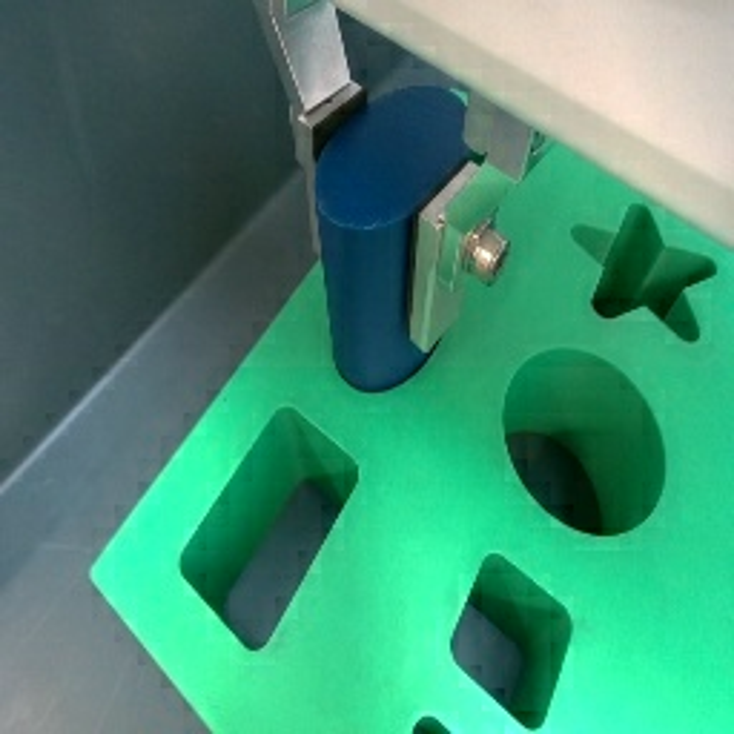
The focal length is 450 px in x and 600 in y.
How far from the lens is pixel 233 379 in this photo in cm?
16.3

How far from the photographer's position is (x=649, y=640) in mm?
122

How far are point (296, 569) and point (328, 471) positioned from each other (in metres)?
0.04

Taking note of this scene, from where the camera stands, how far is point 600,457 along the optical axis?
183mm

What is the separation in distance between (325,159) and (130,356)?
154 mm

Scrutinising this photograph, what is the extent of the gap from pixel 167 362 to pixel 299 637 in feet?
0.46

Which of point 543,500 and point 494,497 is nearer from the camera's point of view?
point 494,497

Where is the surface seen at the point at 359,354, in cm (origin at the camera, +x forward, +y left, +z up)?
(14.1, 0.0, 0.3)

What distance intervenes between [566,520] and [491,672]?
5.7 centimetres

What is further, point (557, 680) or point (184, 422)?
point (184, 422)

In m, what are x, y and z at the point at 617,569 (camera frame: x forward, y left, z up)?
(0.131, -0.076, -0.045)

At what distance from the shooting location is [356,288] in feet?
0.41

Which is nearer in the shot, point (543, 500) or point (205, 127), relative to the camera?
point (543, 500)

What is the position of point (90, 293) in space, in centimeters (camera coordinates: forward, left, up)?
(20.8, 12.6, 2.6)

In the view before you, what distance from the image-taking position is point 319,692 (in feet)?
0.39

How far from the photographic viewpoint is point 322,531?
18.4cm

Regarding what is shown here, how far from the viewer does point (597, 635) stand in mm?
123

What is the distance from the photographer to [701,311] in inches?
6.69

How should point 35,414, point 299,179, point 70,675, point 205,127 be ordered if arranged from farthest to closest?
point 299,179
point 205,127
point 35,414
point 70,675

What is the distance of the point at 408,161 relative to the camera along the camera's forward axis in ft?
0.39

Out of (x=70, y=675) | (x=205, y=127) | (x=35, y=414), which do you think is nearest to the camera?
(x=70, y=675)

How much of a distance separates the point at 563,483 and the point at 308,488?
11.0 centimetres
